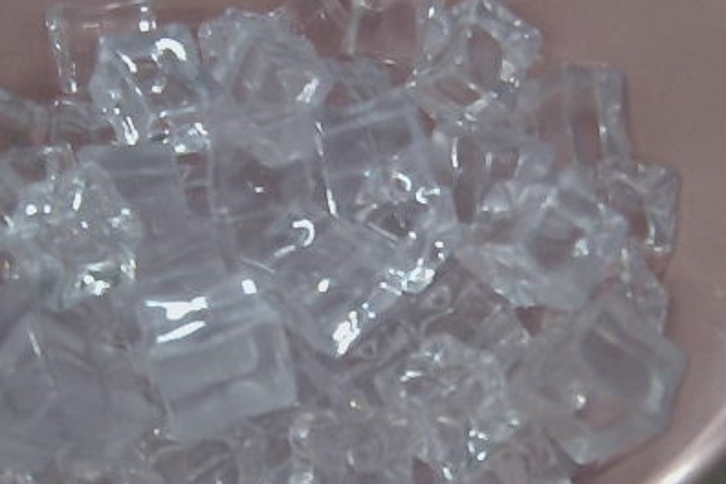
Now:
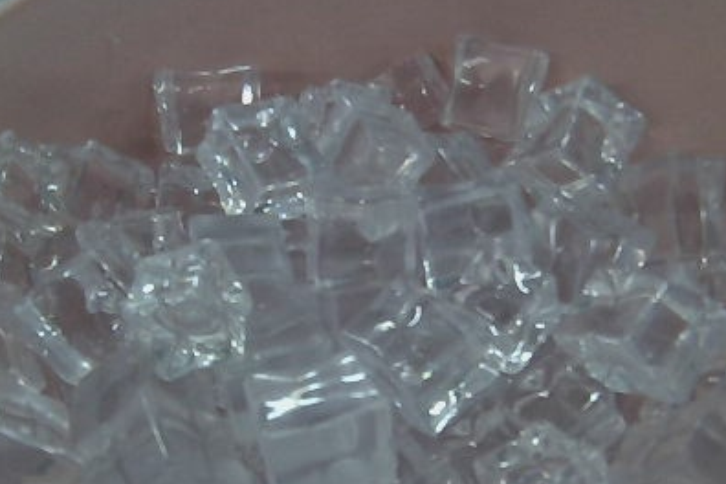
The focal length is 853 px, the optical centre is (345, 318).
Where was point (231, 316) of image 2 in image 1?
[121, 243]
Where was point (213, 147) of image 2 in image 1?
[106, 81]
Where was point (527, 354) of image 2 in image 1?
[428, 272]
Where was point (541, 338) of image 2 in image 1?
[442, 256]
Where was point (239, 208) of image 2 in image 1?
[132, 139]
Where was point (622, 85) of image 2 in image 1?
[521, 4]
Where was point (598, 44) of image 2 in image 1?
out of view
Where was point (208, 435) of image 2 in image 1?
[101, 364]
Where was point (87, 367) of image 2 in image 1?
out of view
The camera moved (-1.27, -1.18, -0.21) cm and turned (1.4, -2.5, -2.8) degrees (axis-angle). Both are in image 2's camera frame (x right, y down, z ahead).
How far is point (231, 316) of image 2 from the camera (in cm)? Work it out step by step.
Same point in image 1: (121, 243)
Lens distortion: small
Corrected for the turn = (121, 243) rotated by (-1.4, 2.5, 2.8) degrees = (164, 255)
Parallax in x = 164 - 231 = -67 px
Pixels from centre = 164 - 345 = -181 px
Depth = (focal length * move right - pixels from centre * move ahead) / parallax = (853 * (-1.27) - (-181) * (-0.21)) / (-67) = (-1083.31 - 38.01) / (-67) = -1121.32 / (-67) = 16.7 cm
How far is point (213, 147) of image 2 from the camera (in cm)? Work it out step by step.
Same point in image 1: (106, 81)
Lens distortion: small
Corrected for the turn = (106, 81) rotated by (-1.4, 2.5, 2.8) degrees = (158, 95)
Parallax in x = 158 - 213 = -55 px
Pixels from centre = 158 - 345 = -187 px
Depth = (focal length * move right - pixels from centre * move ahead) / parallax = (853 * (-1.27) - (-187) * (-0.21)) / (-55) = (-1083.31 - 39.27) / (-55) = -1122.58 / (-55) = 20.4 cm
